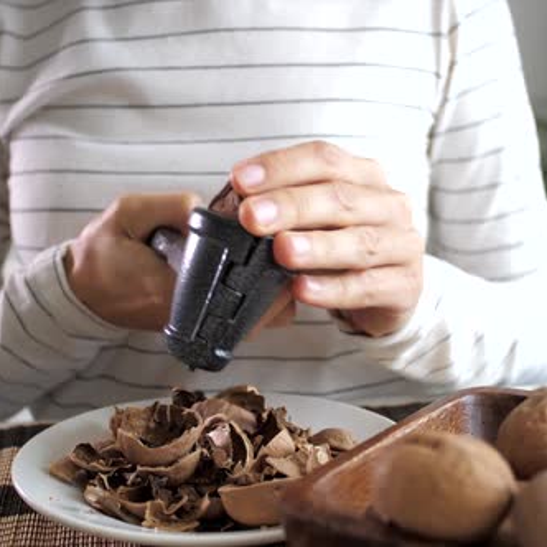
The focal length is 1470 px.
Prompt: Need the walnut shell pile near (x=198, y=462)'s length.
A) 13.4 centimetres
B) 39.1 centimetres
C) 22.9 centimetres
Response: A) 13.4 centimetres

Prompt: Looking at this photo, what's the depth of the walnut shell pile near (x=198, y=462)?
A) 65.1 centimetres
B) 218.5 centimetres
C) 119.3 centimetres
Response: A) 65.1 centimetres

